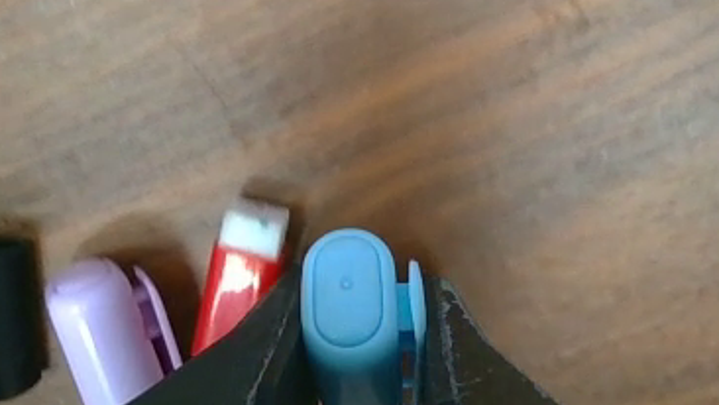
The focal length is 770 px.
[request] Suppose the frame were flipped horizontally; would the red pen located at (248, 258) then be leftward of the blue pen cap located at (360, 335)?
[reply] no
[request] Tracing a straight line with your finger from the blue pen cap located at (360, 335) toward the red pen located at (248, 258), do you move right or left?
[reply] left
[request] Relative to the pink pen located at (109, 315), does the gripper go toward or away from it when sliding slightly right in the camera's view?
[reply] away from
[request] Where should a robot be, right or left of the pink pen located at (109, 315), to pull it away from the side edge of the picture it's nearest?
[reply] right
